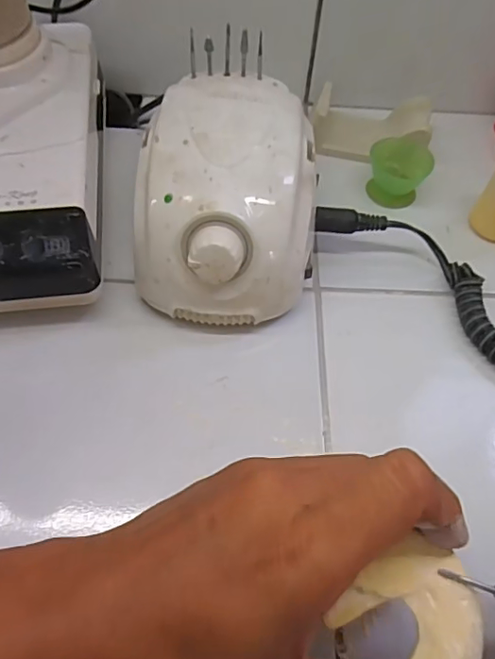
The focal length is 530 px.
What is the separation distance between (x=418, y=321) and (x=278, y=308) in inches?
3.64

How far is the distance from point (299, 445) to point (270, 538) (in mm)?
110

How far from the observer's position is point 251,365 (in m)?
0.304

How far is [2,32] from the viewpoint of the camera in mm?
297

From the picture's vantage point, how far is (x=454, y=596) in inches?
7.49

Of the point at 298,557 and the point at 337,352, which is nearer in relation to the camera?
the point at 298,557

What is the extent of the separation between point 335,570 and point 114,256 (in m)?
0.249

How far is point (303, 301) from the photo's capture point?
0.328m

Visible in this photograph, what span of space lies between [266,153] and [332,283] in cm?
9.7

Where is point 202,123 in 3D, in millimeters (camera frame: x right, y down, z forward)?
(-25, -113, 288)

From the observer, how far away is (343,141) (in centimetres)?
40.6

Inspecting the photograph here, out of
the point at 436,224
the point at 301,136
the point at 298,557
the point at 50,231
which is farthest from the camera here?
the point at 436,224

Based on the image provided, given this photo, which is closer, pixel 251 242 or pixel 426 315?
pixel 251 242

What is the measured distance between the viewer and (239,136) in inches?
11.26

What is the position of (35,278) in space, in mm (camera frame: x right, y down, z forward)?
(-113, -27, 280)

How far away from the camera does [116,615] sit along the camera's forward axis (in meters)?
0.179

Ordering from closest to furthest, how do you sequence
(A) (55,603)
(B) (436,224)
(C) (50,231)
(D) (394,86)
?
(A) (55,603) → (C) (50,231) → (B) (436,224) → (D) (394,86)

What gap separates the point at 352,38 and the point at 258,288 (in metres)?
0.312

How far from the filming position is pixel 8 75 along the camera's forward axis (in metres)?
0.310

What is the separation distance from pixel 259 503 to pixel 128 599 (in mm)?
56

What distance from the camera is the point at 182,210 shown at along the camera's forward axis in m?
0.277

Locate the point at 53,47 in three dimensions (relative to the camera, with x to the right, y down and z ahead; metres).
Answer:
(-0.126, -0.183, 0.341)
